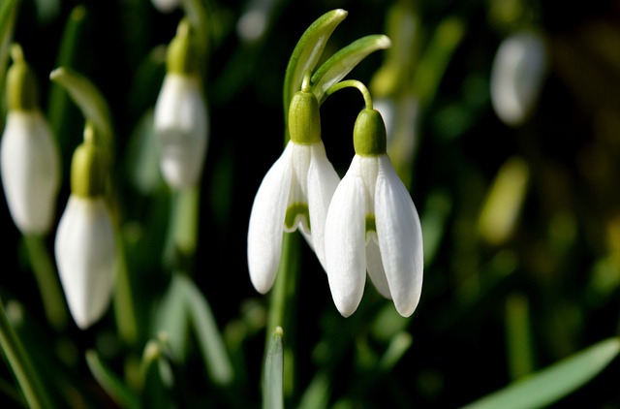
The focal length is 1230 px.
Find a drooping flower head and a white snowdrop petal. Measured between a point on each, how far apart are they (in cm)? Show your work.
Drooping flower head: at (373, 228), depth: about 15.7 cm
White snowdrop petal: at (398, 238), depth: about 15.2 cm
Difference in the image plane: about 0.3 cm
Depth difference = 15.7 - 15.2 = 0.5 cm
Distance = sqrt(difference in the image plane^2 + depth difference^2) = sqrt(0.3^2 + 0.5^2) = 0.6 cm
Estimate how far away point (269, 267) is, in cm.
16.0
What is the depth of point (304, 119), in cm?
15.5
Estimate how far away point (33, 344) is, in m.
0.19
